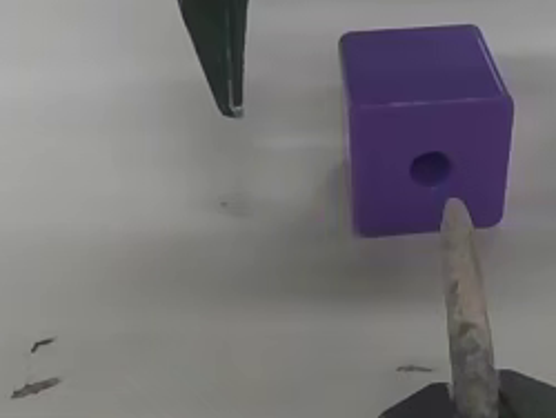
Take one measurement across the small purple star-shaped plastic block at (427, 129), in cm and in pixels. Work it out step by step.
Actual size ~ 2.9 cm
Endpoints: (348, 135), (512, 123)
Size in the image = sqrt((512 - 348)**2 + (135 - 123)**2) = 164 px
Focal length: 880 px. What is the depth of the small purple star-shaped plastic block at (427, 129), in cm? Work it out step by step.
Distance = focal length * actual size / size in the image = 880 * 2.9 / 164 = 15.6 cm
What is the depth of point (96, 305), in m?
0.156
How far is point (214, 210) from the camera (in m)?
0.175
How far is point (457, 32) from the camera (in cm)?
16.9
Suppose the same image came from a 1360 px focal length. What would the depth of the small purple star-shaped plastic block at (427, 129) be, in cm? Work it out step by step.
Distance = focal length * actual size / size in the image = 1360 * 2.9 / 164 = 24.0 cm
